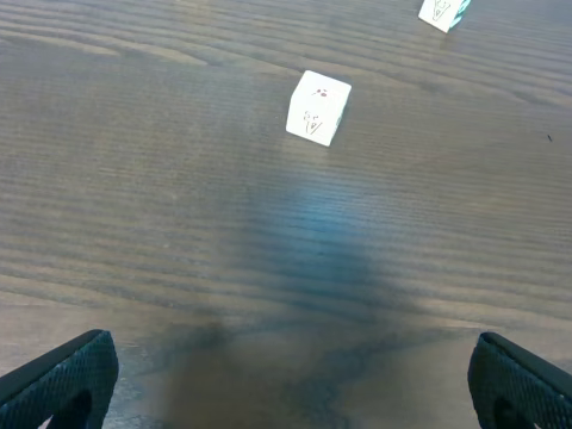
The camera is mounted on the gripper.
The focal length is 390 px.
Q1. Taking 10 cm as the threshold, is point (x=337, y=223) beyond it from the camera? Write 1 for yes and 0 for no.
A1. 1

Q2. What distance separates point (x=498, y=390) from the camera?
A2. It's about 8.2 cm away.

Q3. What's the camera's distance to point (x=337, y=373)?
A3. The camera is 18.1 cm from point (x=337, y=373).

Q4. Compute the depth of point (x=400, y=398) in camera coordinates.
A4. The depth is 17.8 cm.

